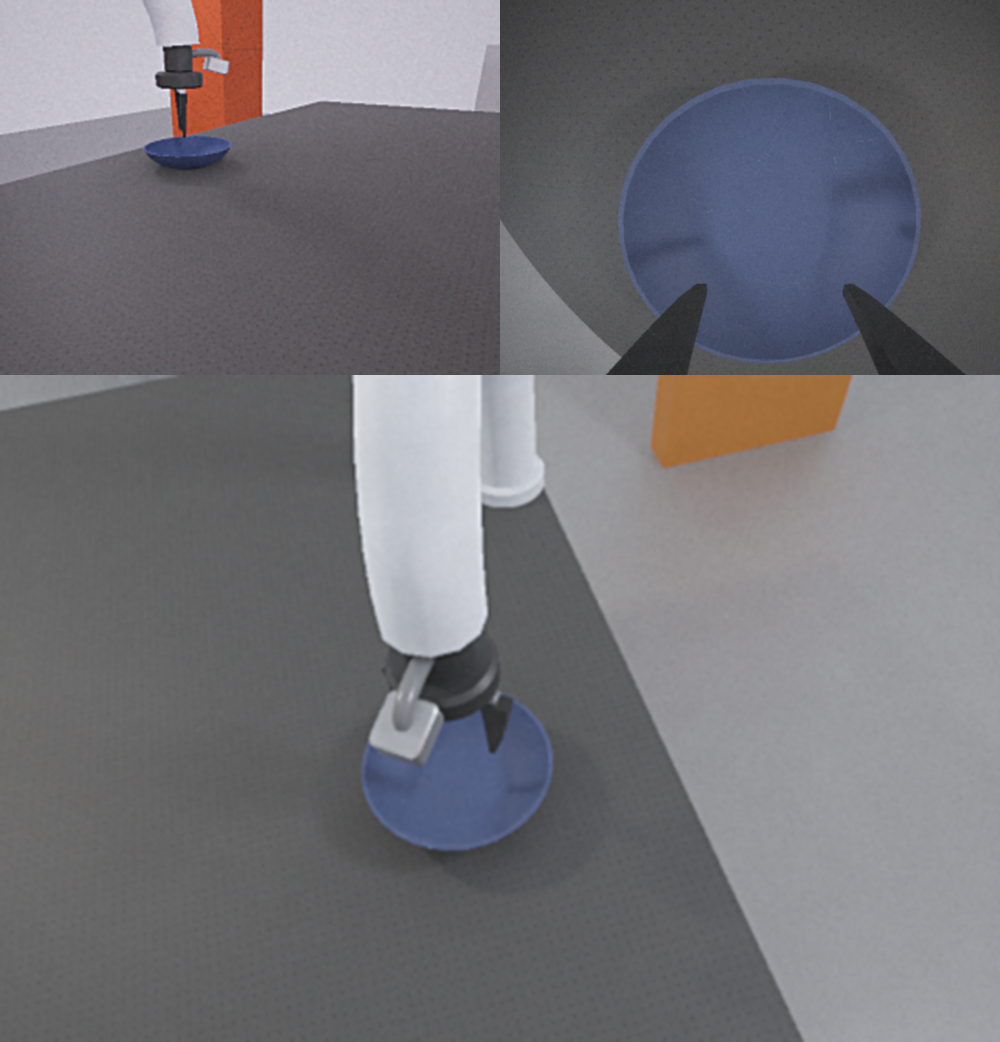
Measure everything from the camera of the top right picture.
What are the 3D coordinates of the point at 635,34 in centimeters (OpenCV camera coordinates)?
(-7.3, -9.7, 15.0)

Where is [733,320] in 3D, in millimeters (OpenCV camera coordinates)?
(-11, 86, 169)

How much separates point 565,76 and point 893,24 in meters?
0.22

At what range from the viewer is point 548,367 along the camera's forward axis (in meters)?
1.15

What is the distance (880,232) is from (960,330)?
0.17m

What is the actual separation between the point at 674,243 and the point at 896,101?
16.3 centimetres

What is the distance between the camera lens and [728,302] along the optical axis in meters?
0.17

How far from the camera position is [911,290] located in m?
0.18

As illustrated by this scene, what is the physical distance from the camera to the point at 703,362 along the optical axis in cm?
20.1

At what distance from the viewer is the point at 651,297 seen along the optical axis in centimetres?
14.8

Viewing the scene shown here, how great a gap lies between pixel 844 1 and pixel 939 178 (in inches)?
5.22

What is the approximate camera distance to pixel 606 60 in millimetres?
154

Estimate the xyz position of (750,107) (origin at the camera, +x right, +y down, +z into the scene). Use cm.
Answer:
(0.0, -4.0, 13.7)

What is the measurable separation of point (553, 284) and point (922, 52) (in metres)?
0.33

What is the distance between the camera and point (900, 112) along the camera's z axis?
0.15 metres

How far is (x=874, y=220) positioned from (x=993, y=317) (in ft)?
0.69

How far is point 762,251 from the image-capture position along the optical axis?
173 mm

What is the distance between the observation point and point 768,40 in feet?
0.49
